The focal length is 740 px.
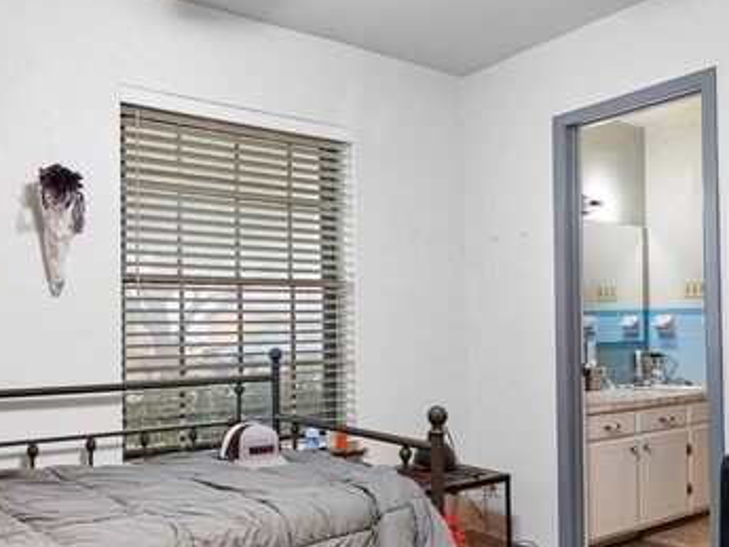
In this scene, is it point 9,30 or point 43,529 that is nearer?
point 43,529

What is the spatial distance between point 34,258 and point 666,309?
3771 mm

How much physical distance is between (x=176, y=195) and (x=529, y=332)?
1.76 m

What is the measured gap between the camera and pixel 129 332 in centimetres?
278

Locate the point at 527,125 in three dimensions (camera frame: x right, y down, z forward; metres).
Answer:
(0.78, -0.70, 3.62)

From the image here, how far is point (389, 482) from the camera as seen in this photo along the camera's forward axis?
2.08 m

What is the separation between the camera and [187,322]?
2.93m

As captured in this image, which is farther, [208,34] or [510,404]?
[510,404]

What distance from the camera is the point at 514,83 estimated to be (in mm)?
3693

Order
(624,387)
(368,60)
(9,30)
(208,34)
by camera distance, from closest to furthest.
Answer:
(9,30) → (208,34) → (368,60) → (624,387)

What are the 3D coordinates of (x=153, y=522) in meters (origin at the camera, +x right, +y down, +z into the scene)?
(-0.48, 0.57, 1.63)

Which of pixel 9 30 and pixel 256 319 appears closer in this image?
pixel 9 30

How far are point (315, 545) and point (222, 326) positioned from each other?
1416 mm

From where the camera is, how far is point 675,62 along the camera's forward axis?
9.98 ft

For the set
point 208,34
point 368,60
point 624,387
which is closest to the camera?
point 208,34

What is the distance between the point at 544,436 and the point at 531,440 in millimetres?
83

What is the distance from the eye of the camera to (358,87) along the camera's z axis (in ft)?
11.6

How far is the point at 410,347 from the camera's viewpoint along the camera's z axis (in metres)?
3.61

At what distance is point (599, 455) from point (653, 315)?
5.05ft

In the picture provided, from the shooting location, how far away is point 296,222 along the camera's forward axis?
10.9 feet

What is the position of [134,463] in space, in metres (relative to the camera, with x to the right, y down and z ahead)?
(-0.78, 0.65, 2.43)

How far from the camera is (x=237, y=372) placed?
3062mm

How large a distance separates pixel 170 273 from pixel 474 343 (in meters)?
1.67
